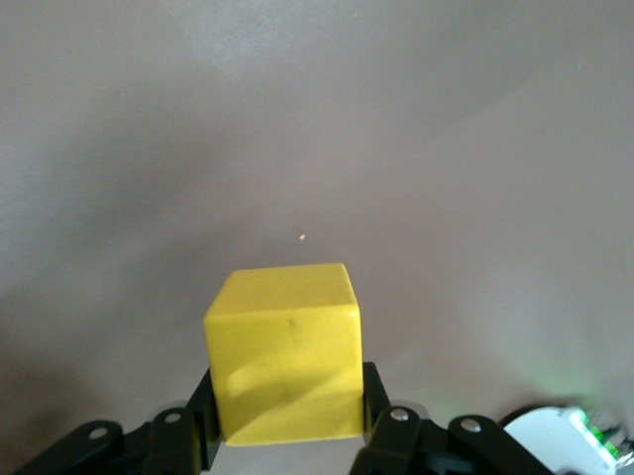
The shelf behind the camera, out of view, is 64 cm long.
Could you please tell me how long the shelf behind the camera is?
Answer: The shelf behind the camera is 64 cm long.
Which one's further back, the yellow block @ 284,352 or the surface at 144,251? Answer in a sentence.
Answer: Of the two, the yellow block @ 284,352 and the surface at 144,251, the farther is the surface at 144,251.
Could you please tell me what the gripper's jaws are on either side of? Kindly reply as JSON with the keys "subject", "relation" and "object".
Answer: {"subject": "gripper jaws", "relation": "on either side of", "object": "yellow block"}
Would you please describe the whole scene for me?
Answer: A camera on a gripper looks out over a plain, smooth grey surface with soft shadows and a tiny light-coloured speck on it. Black gripper jaws are at the bottom, with a yellow block between them. In the lower right corner there is a whitish rounded object with a green glow beside it.
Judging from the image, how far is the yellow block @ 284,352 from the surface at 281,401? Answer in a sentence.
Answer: distance from the yellow block @ 284,352 to the surface at 281,401 is roughly 1.7cm
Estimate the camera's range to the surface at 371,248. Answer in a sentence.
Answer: Judging by eye, the surface at 371,248 is 39.8cm from the camera.
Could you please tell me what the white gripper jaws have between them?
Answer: The jaws are black; a yellow block.
